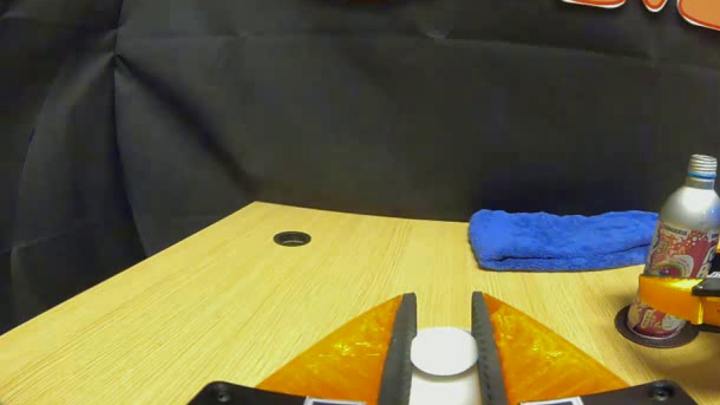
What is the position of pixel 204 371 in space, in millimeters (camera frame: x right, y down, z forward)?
(-132, 159, 262)

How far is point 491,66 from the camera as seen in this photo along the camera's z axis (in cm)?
49.5

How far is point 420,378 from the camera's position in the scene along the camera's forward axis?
0.104 metres

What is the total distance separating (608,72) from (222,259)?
2.046 feet

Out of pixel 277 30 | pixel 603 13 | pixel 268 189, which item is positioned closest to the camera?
pixel 603 13

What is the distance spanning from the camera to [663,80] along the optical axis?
0.401 m

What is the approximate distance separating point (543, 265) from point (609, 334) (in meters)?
0.158

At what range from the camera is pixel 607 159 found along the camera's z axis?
499 millimetres

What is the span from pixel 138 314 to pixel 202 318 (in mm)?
68

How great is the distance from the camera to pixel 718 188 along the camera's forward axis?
44.2cm

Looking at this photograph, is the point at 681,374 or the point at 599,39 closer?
the point at 681,374

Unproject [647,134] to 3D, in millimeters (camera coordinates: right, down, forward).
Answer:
(442, -105, 453)

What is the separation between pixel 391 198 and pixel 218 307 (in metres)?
0.377

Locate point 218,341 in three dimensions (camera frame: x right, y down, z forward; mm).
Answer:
(-131, 145, 306)

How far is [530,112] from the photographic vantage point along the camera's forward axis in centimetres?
50.8

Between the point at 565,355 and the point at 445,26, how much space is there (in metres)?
0.528

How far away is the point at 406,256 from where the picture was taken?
1.696 feet

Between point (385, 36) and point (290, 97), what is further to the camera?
point (290, 97)

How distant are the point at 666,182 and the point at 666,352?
1.284ft

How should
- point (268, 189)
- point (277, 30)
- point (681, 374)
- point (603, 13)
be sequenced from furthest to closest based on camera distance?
point (268, 189), point (277, 30), point (603, 13), point (681, 374)

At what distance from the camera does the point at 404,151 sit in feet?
1.976

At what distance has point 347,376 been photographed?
10.1cm

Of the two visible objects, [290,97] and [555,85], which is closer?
[555,85]
